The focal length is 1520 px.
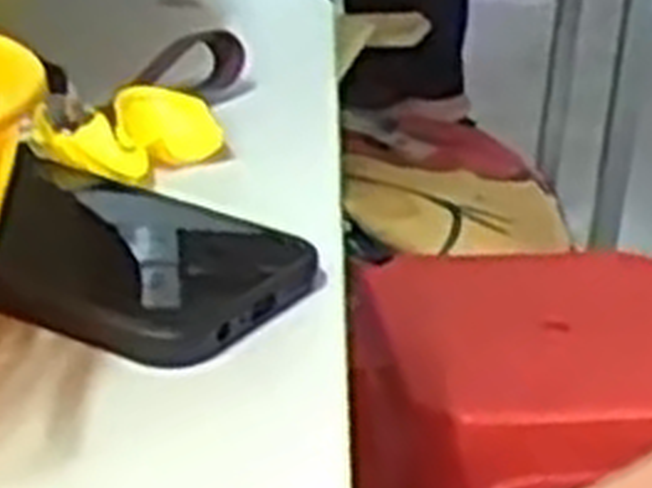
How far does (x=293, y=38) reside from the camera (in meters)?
0.749

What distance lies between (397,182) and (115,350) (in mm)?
1323

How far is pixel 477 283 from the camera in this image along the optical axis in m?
1.182

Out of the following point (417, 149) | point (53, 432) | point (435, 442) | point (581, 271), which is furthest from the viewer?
point (417, 149)

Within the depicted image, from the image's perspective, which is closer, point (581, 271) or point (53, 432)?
point (53, 432)

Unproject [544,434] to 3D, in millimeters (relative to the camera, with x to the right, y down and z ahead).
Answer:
(151, 132, 1048)

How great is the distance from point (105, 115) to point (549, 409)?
56.4 centimetres

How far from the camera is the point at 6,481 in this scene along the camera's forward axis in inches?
14.87

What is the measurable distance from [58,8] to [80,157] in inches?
6.23

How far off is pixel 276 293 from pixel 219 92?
19.1cm

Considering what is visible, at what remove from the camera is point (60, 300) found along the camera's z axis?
44.1 cm

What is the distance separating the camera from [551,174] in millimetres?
2092

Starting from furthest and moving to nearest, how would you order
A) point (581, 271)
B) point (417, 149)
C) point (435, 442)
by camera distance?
point (417, 149) → point (581, 271) → point (435, 442)

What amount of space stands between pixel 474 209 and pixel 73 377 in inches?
54.92

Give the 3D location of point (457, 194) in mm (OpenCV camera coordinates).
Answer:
(156, -59, 1804)

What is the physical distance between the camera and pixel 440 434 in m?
1.026

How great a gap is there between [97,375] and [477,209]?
1395 mm

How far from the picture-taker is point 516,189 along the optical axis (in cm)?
188.3

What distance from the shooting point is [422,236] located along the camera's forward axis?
1746 millimetres

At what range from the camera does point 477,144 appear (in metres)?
2.117

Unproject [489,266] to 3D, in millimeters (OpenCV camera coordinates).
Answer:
(131, 18, 1217)

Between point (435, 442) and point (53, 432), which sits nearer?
point (53, 432)
